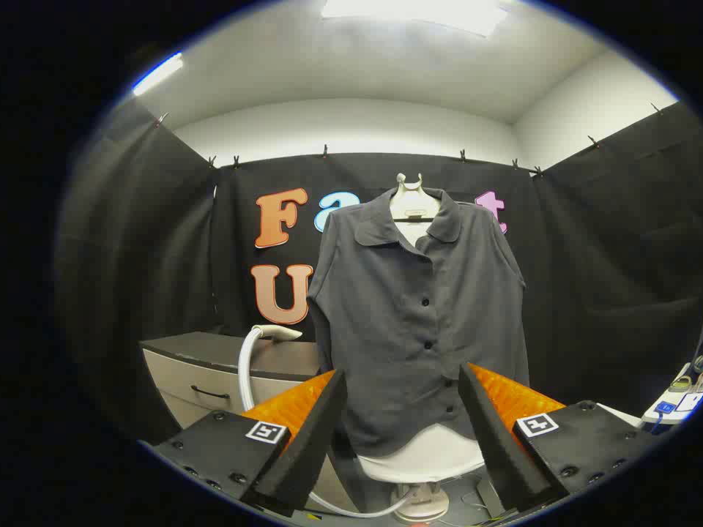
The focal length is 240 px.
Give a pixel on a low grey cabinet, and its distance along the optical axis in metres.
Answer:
(211,373), 0.427 metres

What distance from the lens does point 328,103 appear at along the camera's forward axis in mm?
1958

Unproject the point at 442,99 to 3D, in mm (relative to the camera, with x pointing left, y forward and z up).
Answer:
(-858, 1900, 2101)

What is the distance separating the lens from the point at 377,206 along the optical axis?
515 millimetres

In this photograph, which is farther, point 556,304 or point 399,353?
point 556,304

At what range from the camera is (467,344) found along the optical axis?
16.08 inches

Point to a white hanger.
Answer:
(414, 201)

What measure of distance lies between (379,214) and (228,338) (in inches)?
26.13

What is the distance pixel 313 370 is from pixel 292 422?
410mm

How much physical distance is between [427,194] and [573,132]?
6.763ft

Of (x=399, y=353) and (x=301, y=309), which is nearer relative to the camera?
(x=399, y=353)

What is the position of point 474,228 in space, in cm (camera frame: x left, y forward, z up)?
(-27.2, 48.4, 9.6)

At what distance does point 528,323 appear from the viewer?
0.947 metres

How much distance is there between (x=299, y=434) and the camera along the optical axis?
0.073m

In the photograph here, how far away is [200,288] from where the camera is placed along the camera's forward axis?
1039 mm

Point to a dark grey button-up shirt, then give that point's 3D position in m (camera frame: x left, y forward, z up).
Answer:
[416, 322], at (-0.121, 0.432, -0.130)

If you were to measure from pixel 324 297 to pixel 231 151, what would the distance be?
220.5 cm

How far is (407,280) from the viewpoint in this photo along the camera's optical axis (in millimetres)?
459

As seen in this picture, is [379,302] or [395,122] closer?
[379,302]

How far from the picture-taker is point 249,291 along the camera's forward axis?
3.748ft
